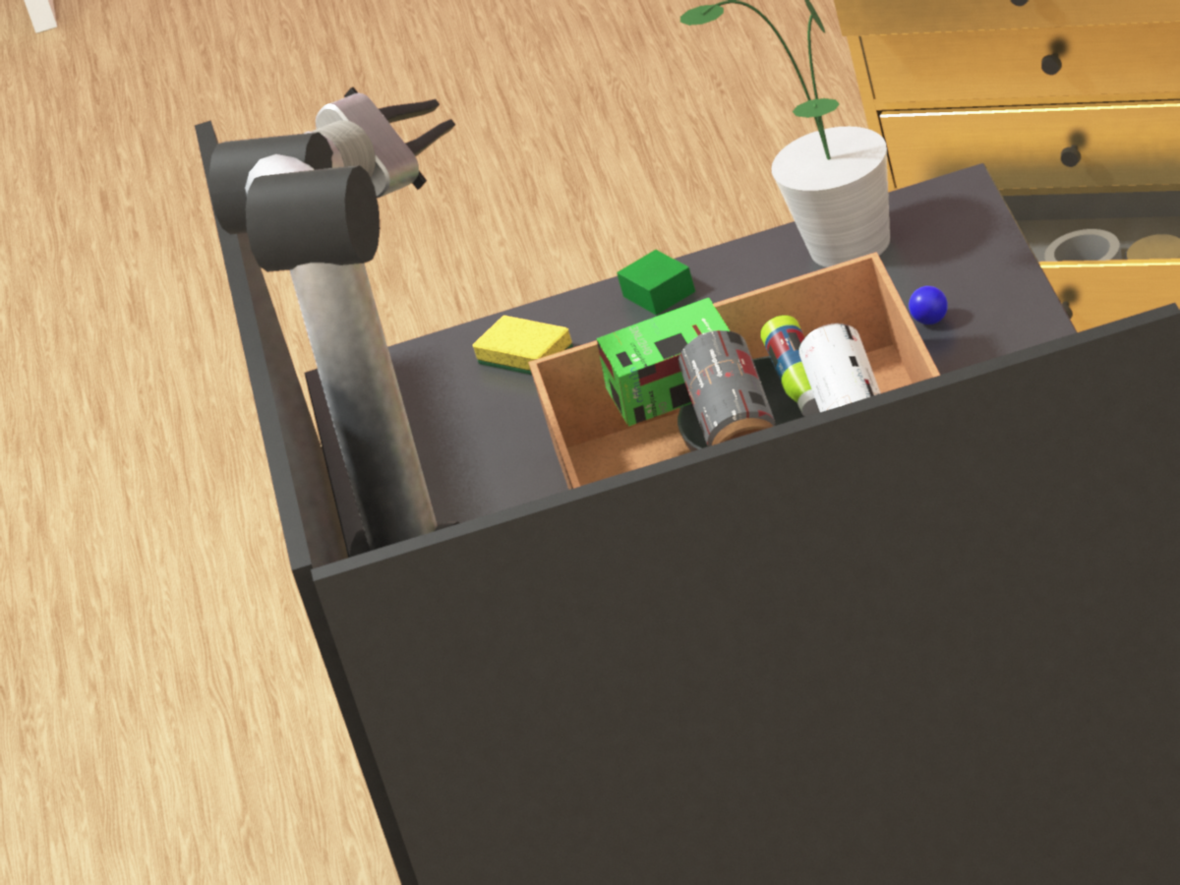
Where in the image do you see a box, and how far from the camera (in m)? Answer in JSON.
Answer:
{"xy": [653, 360], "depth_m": 4.551}

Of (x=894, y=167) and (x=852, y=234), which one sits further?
(x=894, y=167)

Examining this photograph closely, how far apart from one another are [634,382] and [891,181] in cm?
131.5

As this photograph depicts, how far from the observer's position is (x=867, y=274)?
4.679 meters

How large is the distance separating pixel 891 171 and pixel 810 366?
132.3 cm

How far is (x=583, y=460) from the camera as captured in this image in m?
4.692

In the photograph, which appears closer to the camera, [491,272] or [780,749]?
[780,749]

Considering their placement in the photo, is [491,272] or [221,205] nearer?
[221,205]

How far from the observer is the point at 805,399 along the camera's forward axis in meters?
4.538

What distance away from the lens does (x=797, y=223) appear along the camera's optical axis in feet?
16.019

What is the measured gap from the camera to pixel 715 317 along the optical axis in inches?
180.57

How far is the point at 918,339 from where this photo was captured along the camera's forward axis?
4513 mm

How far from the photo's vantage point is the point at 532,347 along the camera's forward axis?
4.861 meters

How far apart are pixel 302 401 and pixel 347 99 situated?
1.691 feet

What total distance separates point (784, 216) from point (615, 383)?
6.071ft

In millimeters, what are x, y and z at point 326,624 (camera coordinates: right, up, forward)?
(-251, -174, 4074)

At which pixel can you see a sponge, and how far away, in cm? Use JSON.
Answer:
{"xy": [520, 343], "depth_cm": 487.4}

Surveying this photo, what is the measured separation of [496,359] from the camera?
4.887 metres

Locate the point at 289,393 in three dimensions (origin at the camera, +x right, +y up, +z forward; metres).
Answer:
(-0.328, 0.053, 4.664)
